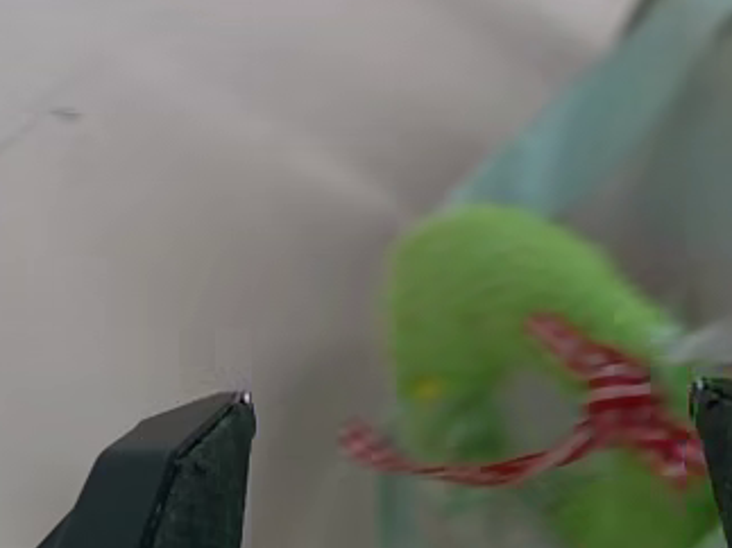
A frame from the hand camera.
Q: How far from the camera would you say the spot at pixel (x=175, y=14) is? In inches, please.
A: Roughly 14.5in.
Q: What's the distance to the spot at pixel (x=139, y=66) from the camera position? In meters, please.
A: Roughly 0.341m.
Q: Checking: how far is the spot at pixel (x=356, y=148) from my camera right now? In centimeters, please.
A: Roughly 33.6cm.
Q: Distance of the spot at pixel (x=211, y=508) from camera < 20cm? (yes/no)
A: Yes.
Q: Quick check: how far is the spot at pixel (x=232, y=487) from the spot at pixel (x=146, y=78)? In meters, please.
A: Roughly 0.272m.
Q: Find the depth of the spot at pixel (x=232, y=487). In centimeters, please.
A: Roughly 9.0cm.
